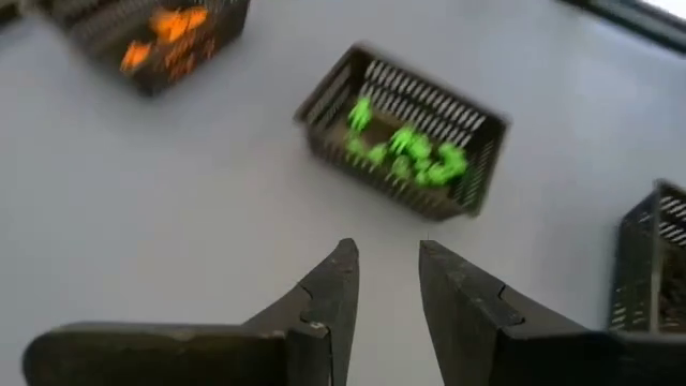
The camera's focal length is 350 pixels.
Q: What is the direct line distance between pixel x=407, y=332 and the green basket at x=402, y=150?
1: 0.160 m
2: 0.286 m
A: 1
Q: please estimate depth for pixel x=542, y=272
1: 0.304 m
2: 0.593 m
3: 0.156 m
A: 1
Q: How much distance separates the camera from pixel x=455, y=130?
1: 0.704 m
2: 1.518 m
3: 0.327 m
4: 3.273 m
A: 3
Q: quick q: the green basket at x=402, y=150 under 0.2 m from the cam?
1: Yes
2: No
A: 2
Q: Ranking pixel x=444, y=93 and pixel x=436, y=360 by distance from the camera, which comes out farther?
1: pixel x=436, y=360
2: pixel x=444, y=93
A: 2
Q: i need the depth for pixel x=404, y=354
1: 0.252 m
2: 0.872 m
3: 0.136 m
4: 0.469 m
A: 1
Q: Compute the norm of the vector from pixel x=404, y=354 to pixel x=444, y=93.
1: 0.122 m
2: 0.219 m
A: 2
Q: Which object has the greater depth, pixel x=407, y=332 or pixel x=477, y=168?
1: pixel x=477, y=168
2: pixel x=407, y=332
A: 1
